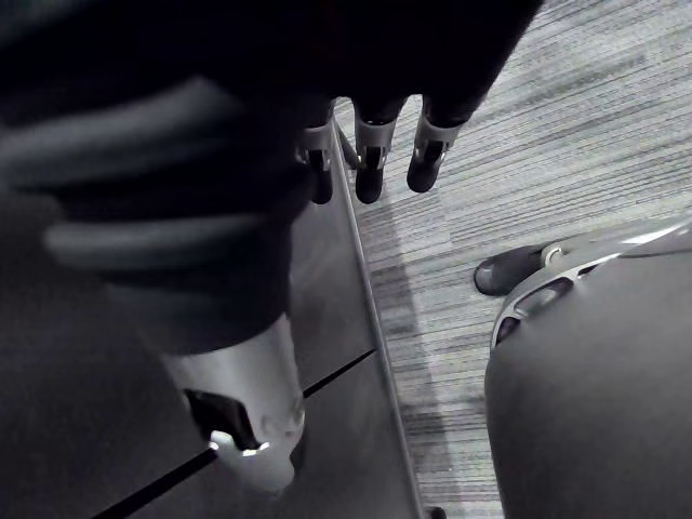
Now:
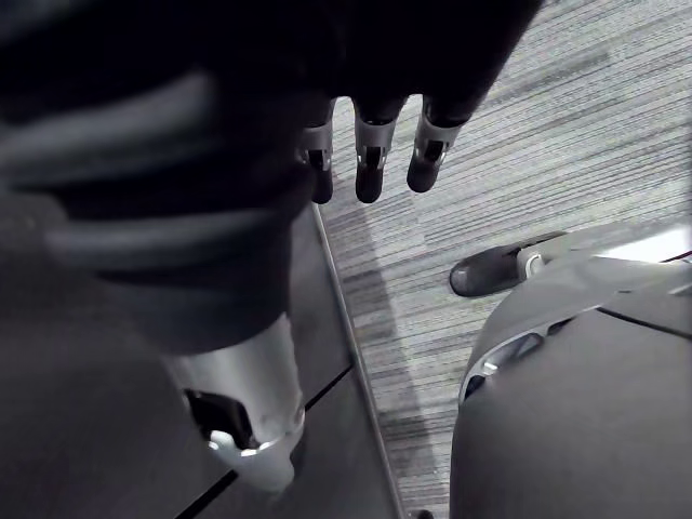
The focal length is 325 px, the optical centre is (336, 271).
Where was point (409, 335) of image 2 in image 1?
[430, 331]
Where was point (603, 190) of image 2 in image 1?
[636, 193]
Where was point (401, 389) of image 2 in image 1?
[420, 385]
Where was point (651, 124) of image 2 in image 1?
[687, 128]
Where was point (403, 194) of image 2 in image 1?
[430, 191]
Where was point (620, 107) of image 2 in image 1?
[655, 110]
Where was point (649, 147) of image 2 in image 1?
[684, 151]
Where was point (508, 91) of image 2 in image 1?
[541, 92]
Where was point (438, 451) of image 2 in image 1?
[454, 449]
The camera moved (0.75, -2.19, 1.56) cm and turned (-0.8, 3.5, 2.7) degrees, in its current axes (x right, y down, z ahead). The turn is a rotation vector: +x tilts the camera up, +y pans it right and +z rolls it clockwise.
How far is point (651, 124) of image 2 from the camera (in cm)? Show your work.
Match in image 1: (687, 128)
Lens distortion: too large to triangulate
Estimated depth: about 48.3 cm
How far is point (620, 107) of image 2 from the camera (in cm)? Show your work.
Match in image 1: (655, 110)
Lens distortion: too large to triangulate
Estimated depth: about 49.9 cm
